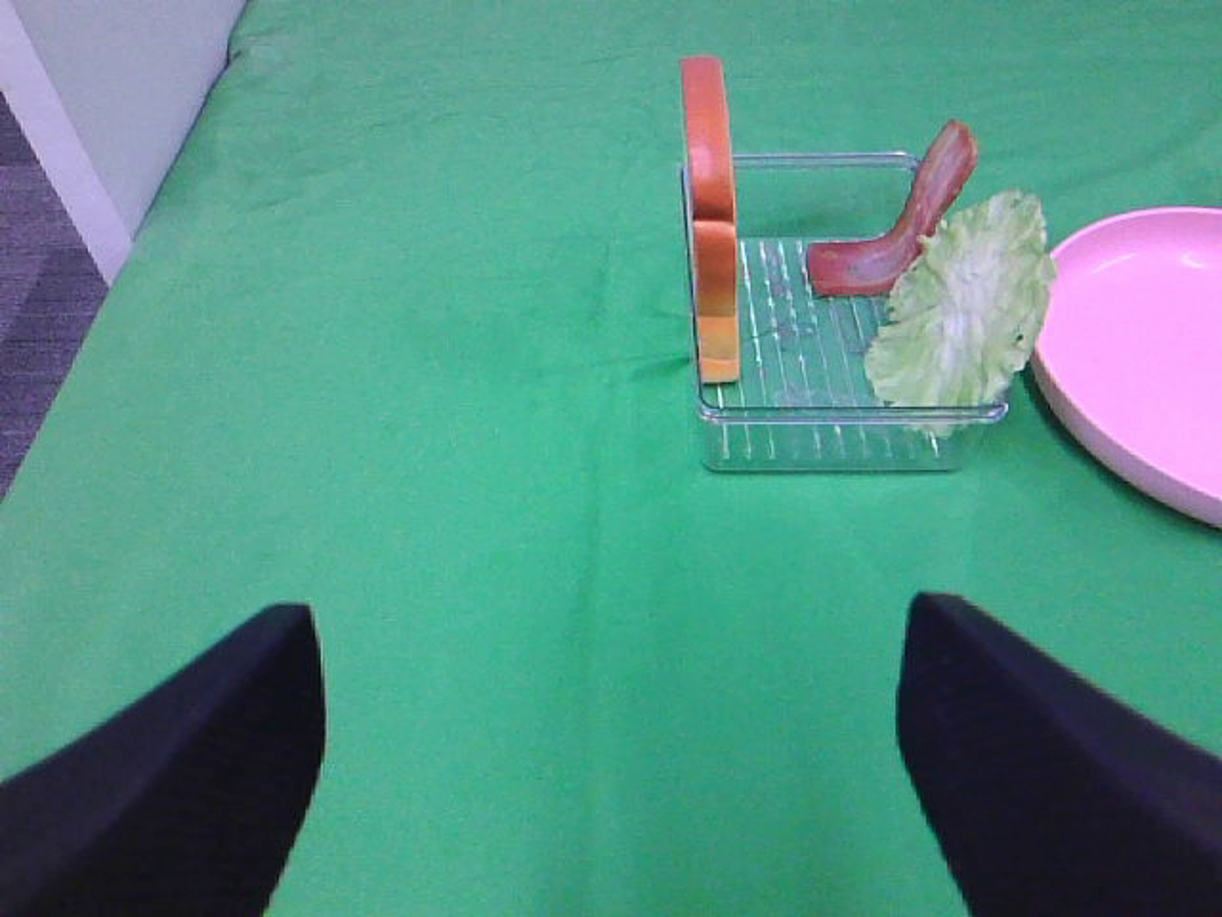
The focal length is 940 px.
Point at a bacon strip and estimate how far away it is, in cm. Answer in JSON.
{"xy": [846, 268], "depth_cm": 53.0}
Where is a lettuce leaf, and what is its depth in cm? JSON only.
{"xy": [969, 304], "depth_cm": 44.1}
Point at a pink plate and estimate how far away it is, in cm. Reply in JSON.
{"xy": [1127, 363], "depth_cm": 47.8}
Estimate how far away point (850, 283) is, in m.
0.52
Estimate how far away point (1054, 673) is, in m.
0.10
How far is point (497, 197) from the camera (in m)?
0.58
